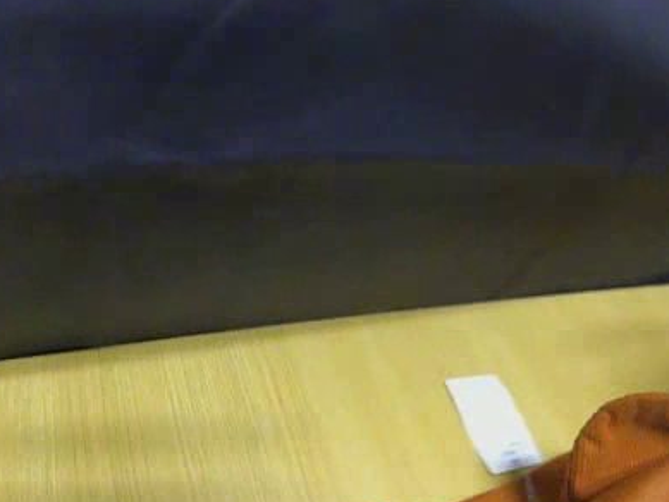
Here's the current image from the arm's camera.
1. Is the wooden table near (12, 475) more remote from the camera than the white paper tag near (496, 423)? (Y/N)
N.
